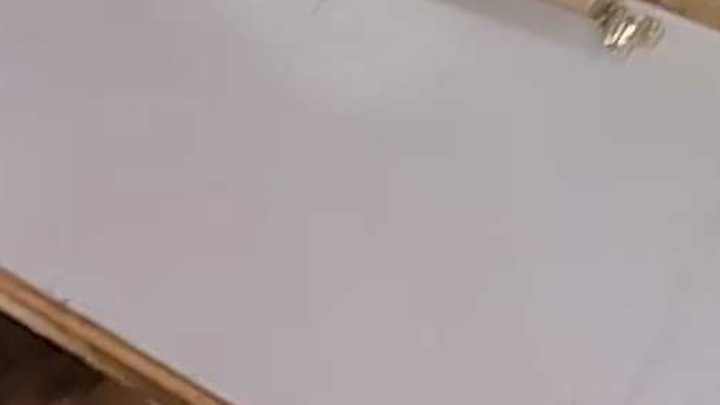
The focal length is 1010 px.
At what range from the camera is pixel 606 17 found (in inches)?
32.49

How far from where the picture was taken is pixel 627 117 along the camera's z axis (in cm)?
81.5

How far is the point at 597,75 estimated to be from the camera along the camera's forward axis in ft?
2.70

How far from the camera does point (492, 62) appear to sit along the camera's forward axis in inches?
33.59

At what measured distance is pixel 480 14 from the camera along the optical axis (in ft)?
2.80

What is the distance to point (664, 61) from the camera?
807 millimetres

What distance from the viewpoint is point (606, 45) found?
821 mm

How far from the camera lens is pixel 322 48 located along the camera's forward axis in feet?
2.89

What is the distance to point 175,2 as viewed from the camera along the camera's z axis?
891 millimetres

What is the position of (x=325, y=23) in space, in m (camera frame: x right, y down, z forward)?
(-0.030, -0.156, 0.878)
